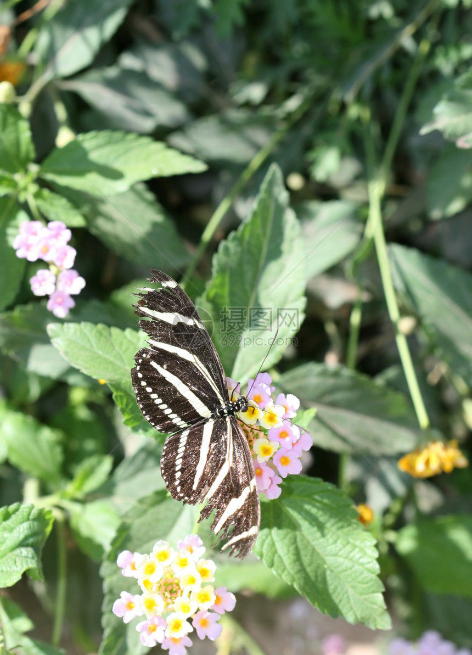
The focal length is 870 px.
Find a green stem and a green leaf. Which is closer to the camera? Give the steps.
Green stem: at (377, 224), depth ≈ 28.5 cm
Green leaf: at (257, 283), depth ≈ 24.8 cm
Comparison: 24.8 < 28.5
Closer: green leaf
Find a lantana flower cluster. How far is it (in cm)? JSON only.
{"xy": [271, 433], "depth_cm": 21.1}
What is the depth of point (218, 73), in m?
0.326
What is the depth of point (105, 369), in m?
0.226
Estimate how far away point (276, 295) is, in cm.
24.5
